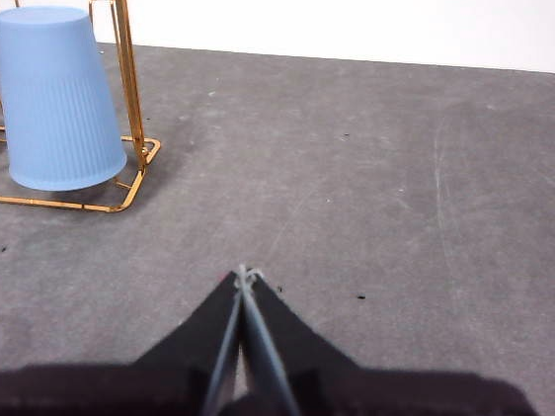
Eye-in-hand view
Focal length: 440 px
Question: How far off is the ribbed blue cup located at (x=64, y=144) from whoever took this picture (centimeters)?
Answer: 29.5

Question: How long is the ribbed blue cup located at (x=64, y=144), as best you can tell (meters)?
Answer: 0.118

